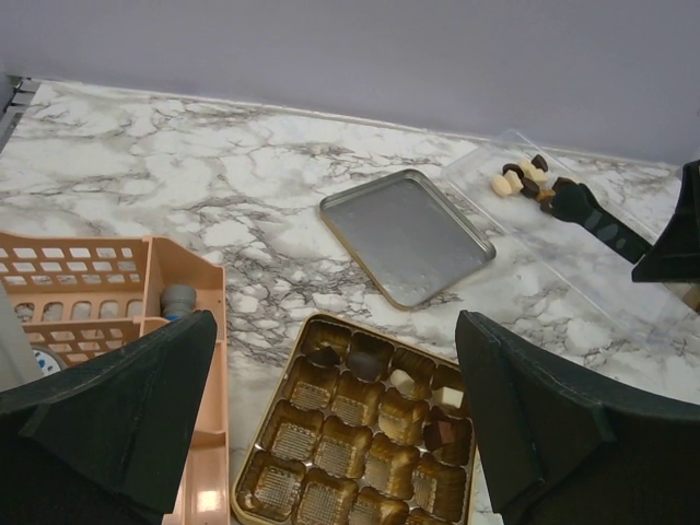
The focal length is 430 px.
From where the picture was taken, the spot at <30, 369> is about 17.6 cm away.
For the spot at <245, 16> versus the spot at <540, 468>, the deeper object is the spot at <245, 16>.
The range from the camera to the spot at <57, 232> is 45.7 cm.
